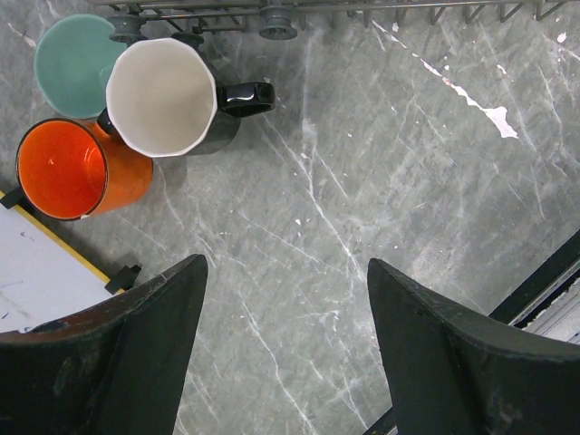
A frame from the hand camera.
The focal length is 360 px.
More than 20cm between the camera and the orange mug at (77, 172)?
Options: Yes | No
Yes
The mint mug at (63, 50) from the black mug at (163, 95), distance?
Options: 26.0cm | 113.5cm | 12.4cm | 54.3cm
12.4cm
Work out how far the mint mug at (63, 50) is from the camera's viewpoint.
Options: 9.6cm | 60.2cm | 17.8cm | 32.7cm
32.7cm
